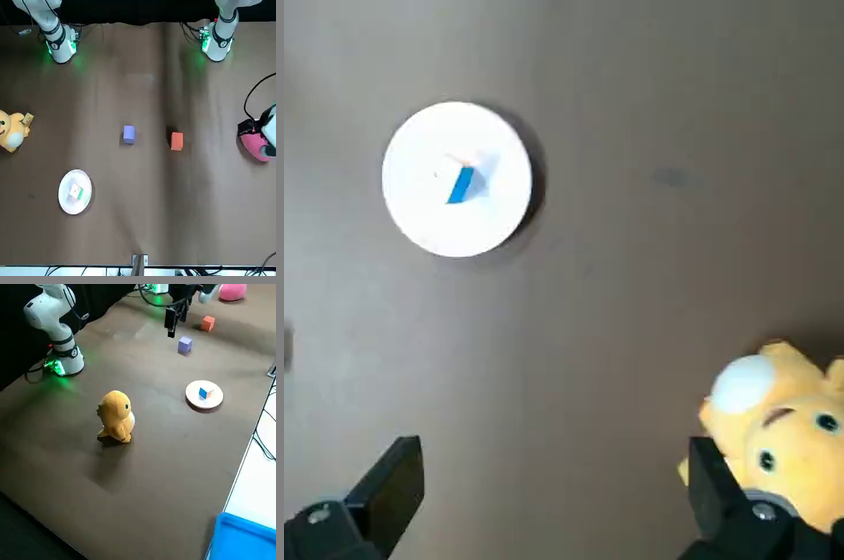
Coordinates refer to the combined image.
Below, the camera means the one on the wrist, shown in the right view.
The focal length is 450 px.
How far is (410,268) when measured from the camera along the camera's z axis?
600 mm

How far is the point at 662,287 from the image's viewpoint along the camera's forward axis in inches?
22.28

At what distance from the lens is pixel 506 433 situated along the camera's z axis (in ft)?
2.025

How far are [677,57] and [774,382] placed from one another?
15.09 inches

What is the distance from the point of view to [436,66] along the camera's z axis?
559 millimetres

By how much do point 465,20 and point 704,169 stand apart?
0.340 meters

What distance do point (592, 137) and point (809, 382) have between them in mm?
368

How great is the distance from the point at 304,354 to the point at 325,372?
0.038m

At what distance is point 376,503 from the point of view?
109 millimetres

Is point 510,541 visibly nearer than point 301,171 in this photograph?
No

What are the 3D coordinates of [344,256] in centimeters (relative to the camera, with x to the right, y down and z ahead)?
(-29.0, -3.0, 60.8)

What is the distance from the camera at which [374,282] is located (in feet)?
1.993

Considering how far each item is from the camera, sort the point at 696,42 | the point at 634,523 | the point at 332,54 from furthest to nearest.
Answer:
the point at 634,523 → the point at 332,54 → the point at 696,42

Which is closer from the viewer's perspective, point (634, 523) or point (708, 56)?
point (708, 56)

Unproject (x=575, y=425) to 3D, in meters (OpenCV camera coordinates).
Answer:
(0.015, 0.195, 0.605)

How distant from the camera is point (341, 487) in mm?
657

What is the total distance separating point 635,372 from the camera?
58.5cm

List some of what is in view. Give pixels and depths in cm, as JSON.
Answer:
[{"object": "yellow duck toy", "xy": [799, 439], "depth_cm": 36.6}]
